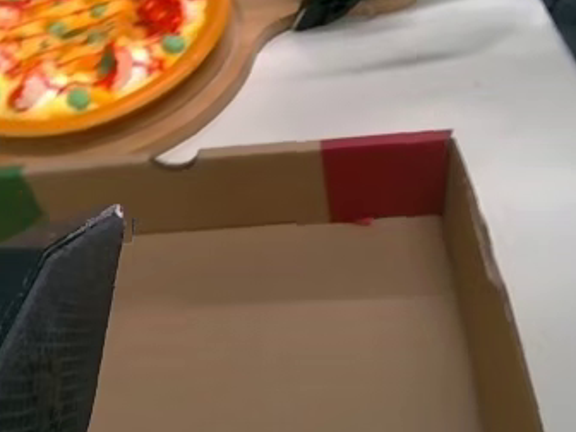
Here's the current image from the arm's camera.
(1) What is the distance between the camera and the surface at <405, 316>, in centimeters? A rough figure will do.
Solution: Close to 27 cm.
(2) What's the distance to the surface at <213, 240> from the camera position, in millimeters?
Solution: Estimated at 310 mm.
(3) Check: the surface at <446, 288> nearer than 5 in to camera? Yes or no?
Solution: No.
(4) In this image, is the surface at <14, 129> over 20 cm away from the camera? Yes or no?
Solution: Yes.
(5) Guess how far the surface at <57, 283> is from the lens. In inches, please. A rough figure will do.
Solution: Around 3 in.
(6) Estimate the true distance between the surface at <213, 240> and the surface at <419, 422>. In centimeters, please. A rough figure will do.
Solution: Roughly 12 cm in a straight line.
